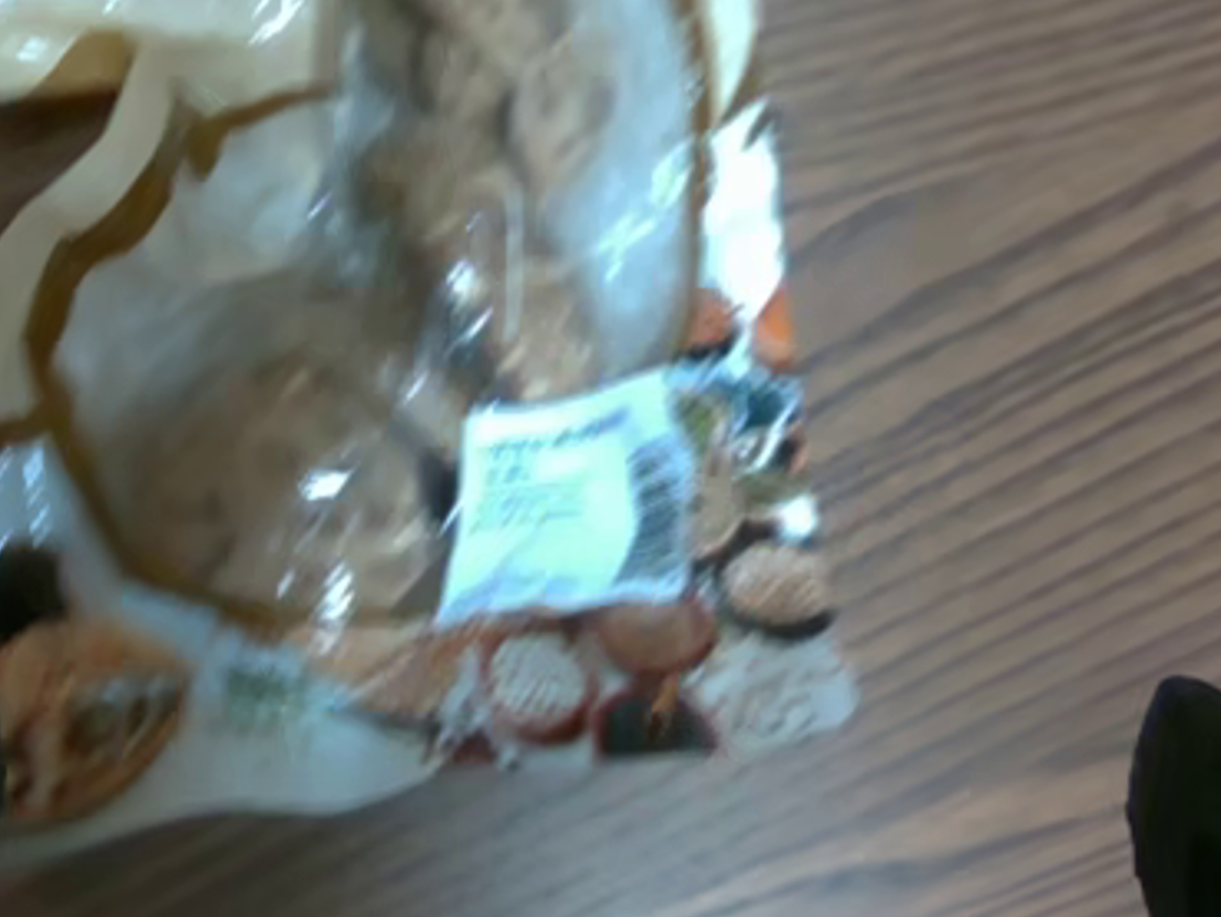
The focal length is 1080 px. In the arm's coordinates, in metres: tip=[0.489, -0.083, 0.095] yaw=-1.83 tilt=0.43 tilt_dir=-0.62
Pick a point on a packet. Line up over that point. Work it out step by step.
Packet: pixel (335, 514)
Spot straight below the gripper: (476, 568)
Offset right in the image: about -0.020 m
Offset up in the image: about 0.008 m
Image right, in the arm's axes = (cos(yaw), sin(yaw)) = (cos(-1.83), sin(-1.83)) = (-0.256, -0.967)
Image up, in the arm's axes = (-sin(yaw), cos(yaw)) = (0.967, -0.256)
Move = offset right * image right + offset up * image up = -0.020 * (-0.256, -0.967) + 0.008 * (0.967, -0.256) = (0.013, 0.017) m
New position = tip + move = (0.489, -0.083) + (0.013, 0.017) = (0.502, -0.066) m
Distance to move = sqrt(0.013^2 + 0.017^2) = 0.021 m
Already lined up (within 0.02 m)? 0.021 >= 0.02, so no
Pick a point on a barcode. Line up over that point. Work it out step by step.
Barcode: pixel (660, 471)
Spot straight below the gripper: (476, 568)
Offset right in the image: about 0.030 m
Offset up in the image: about 0.010 m
Image right, in the arm's axes = (cos(yaw), sin(yaw)) = (cos(-1.83), sin(-1.83)) = (-0.256, -0.967)
Image up, in the arm's axes = (-sin(yaw), cos(yaw)) = (0.967, -0.256)
Move = offset right * image right + offset up * image up = 0.030 * (-0.256, -0.967) + 0.010 * (0.967, -0.256) = (0.002, -0.032) m
New position = tip + move = (0.489, -0.083) + (0.002, -0.032) = (0.491, -0.115) m
Distance to move = sqrt(0.002^2 + (-0.032)^2) = 0.032 m
Already lined up (within 0.02 m)? 0.032 >= 0.02, so no
